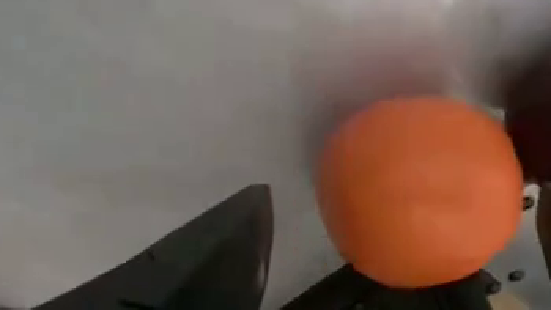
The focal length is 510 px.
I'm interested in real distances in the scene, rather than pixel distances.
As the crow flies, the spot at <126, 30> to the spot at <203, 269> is 12 cm.
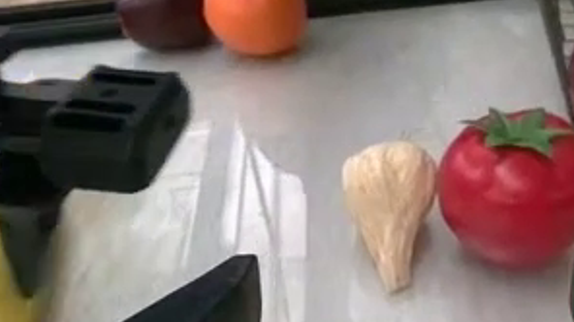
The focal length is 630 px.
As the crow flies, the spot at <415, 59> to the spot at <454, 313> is 24 cm.
